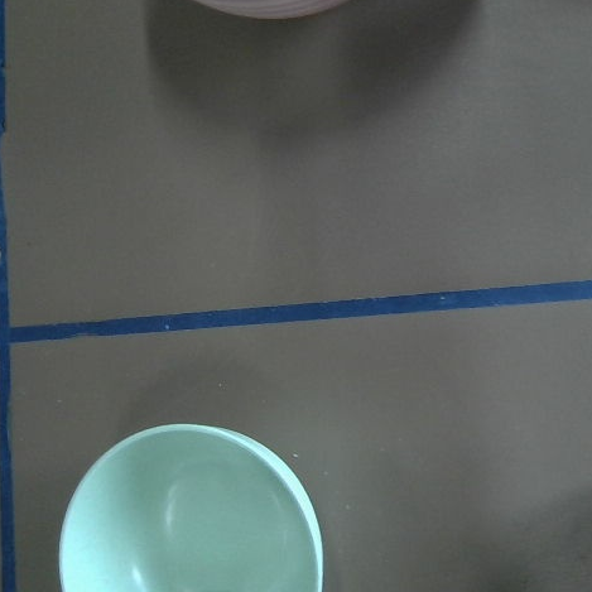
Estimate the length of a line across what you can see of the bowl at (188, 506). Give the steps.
Physical size ≈ 12.7 cm
Edge pixels: (68, 508), (312, 508)
Size in the image = 312 - 68 = 244 px
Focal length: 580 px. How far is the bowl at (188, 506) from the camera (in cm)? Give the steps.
Distance = focal length × physical size / size in the image = 580 × 12.7 / 244 = 30.2 cm
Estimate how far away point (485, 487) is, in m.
0.313
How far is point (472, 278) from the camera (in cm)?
32.1
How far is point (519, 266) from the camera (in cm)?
31.7
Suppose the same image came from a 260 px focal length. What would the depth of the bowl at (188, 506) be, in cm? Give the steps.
Distance = focal length × physical size / size in the image = 260 × 12.7 / 244 = 13.5 cm
